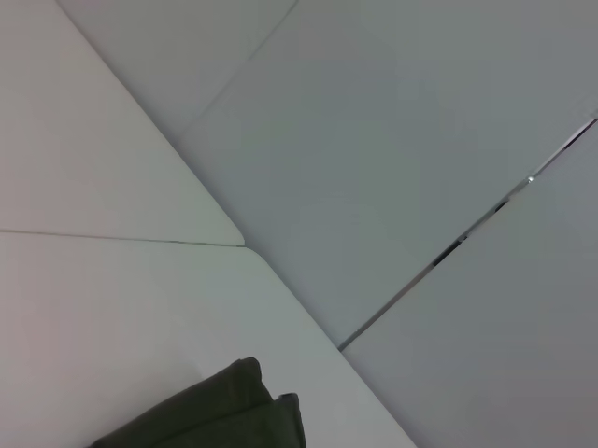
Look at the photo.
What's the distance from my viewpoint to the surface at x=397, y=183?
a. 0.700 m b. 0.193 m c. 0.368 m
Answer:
a
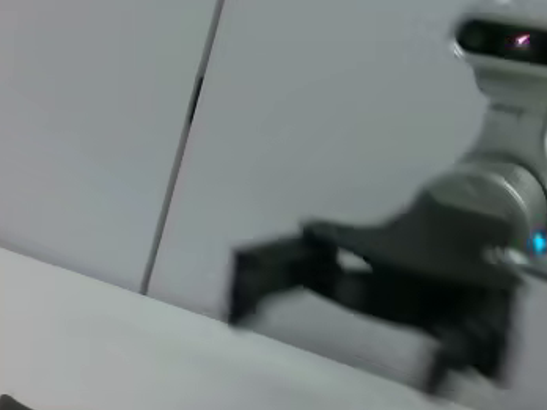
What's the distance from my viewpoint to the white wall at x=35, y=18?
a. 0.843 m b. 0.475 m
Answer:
a
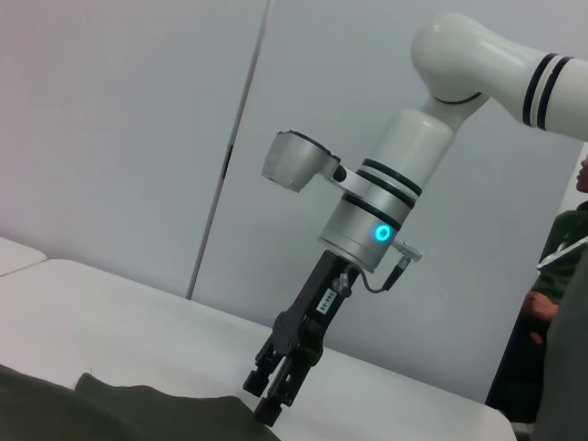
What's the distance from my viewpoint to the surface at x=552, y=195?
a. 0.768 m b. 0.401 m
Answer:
a
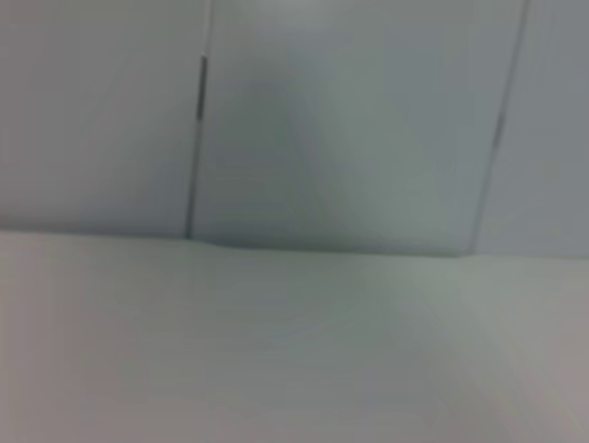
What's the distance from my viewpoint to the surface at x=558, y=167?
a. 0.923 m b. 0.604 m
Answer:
a
